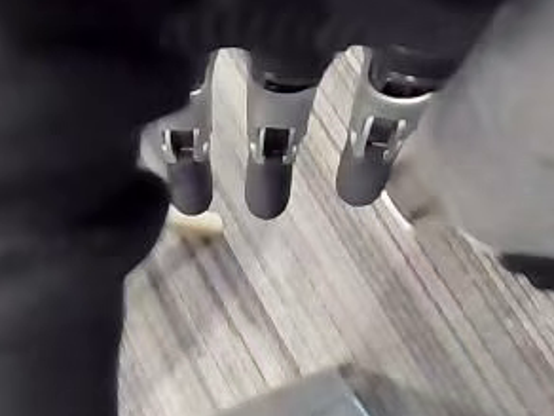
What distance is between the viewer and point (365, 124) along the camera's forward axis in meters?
0.162

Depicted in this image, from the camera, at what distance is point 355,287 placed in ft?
1.660

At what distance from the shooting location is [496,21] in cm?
9.6

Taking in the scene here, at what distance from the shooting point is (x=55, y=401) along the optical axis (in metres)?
0.060

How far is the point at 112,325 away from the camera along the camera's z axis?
0.217 ft

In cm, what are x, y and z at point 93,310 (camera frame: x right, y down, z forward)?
(-2.0, 1.1, 6.2)

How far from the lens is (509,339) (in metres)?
0.447

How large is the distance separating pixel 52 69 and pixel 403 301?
46.1 centimetres

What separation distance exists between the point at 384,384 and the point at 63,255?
0.470 metres

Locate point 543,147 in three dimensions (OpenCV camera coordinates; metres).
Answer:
(0.047, -0.010, 0.104)

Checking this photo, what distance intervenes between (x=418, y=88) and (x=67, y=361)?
0.107 metres

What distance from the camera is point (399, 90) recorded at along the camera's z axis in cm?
14.2

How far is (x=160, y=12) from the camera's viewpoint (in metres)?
0.065

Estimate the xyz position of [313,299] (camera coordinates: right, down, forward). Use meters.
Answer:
(0.034, 0.085, 0.523)

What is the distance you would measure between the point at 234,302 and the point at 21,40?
0.521 metres

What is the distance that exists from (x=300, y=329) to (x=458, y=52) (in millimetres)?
440

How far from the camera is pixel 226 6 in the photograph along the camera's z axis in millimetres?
82
